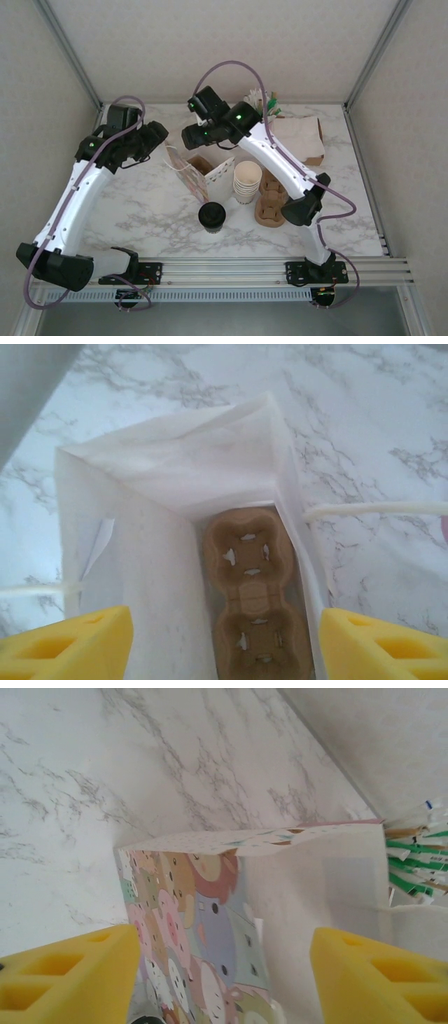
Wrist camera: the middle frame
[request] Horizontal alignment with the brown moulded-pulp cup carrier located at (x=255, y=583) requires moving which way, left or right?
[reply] Right.
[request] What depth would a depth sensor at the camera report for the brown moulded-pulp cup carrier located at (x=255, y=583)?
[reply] Approx. 32.3 cm.
